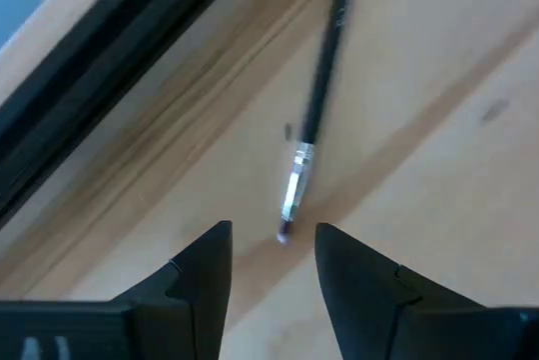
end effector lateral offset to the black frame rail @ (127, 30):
Left: 5 centimetres.
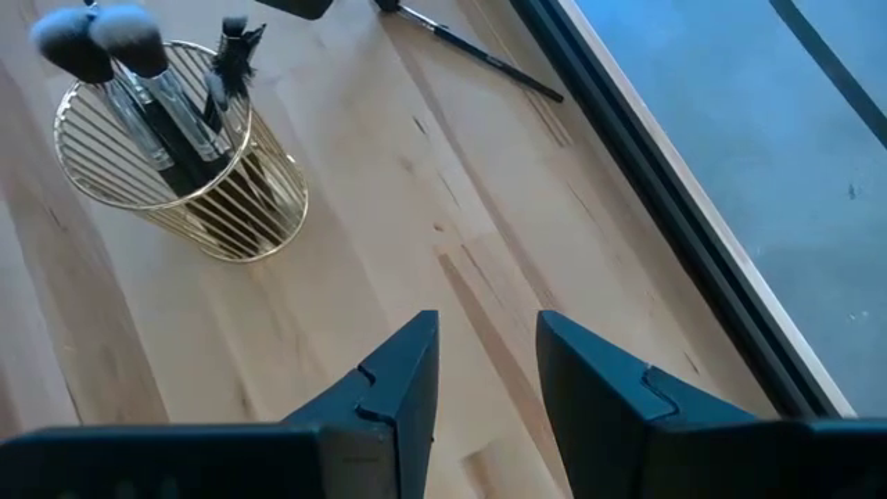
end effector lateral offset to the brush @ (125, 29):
Left: 14 centimetres.
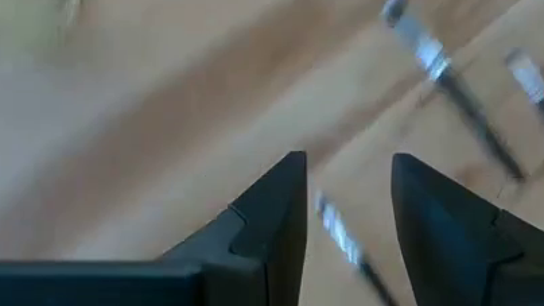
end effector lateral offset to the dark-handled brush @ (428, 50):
Right: 6 centimetres.
